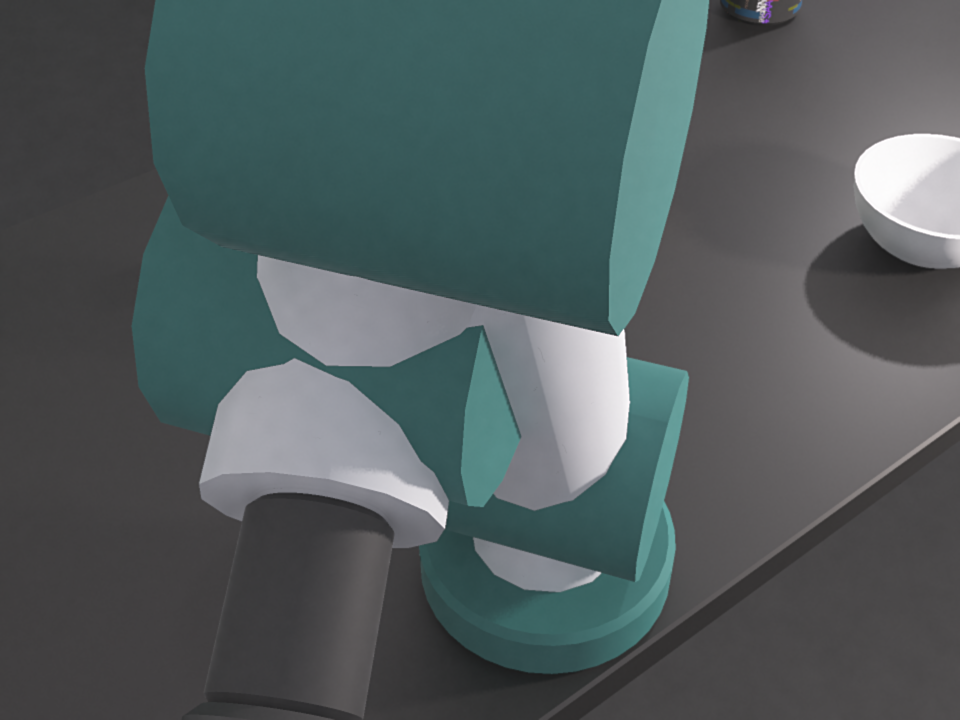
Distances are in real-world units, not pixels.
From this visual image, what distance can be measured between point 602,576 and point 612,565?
0.210ft

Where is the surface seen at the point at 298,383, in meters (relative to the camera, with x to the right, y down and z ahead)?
(-0.055, 0.007, 0.355)

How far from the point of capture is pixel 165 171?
0.282 meters

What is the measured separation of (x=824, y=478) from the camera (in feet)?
2.258

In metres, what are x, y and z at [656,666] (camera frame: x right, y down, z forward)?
(0.214, 0.372, 1.409)

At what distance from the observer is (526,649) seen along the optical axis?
0.581m

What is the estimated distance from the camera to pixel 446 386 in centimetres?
34.6

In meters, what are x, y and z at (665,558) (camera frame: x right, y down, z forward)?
(0.097, 0.104, 0.608)

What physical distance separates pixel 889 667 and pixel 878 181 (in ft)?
2.539

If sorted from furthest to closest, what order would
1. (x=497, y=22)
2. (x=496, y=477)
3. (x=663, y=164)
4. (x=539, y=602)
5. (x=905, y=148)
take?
(x=905, y=148) → (x=539, y=602) → (x=496, y=477) → (x=663, y=164) → (x=497, y=22)

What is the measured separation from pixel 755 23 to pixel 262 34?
882mm

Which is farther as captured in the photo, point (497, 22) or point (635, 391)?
point (635, 391)

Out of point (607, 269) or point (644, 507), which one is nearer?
point (607, 269)

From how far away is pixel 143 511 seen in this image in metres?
0.678

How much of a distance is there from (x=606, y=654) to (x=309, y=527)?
28.7 centimetres

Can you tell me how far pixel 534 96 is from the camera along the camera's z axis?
245mm

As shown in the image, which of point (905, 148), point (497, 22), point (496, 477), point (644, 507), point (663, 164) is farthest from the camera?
point (905, 148)

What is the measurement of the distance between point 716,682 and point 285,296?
1.176 meters

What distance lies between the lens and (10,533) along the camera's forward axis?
66.8 cm

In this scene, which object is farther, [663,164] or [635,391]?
[635,391]

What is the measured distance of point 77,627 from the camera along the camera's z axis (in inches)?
24.54

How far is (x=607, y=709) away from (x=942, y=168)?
2.559ft

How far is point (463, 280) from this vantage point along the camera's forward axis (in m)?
0.279
